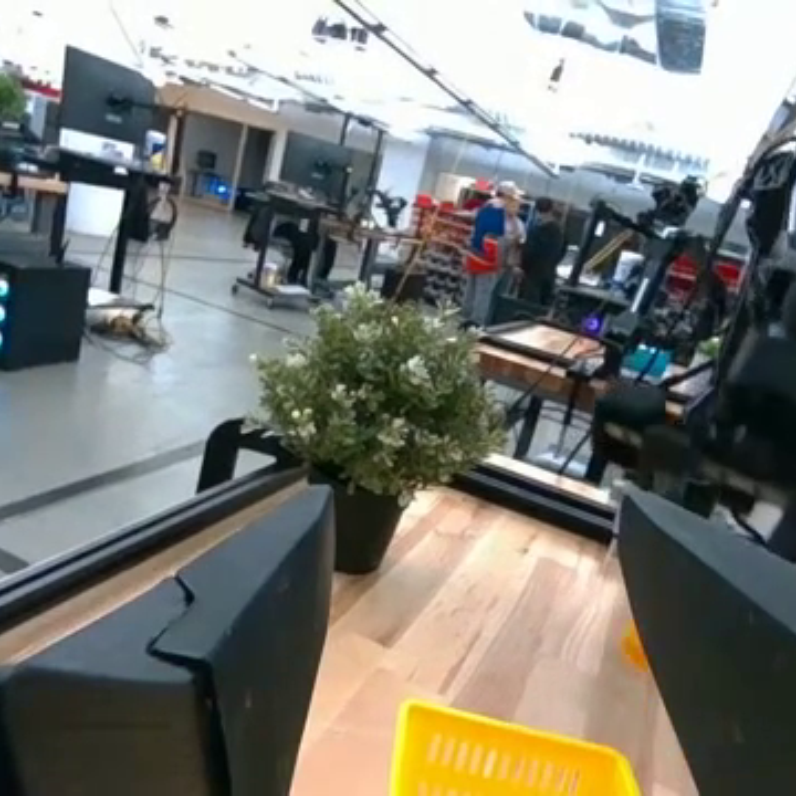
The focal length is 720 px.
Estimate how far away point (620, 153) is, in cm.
475.4
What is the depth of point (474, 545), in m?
0.674
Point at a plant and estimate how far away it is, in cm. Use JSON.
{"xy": [381, 410], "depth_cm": 49.9}
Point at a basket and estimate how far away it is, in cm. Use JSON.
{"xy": [465, 752], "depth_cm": 34.2}
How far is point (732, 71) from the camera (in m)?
4.349
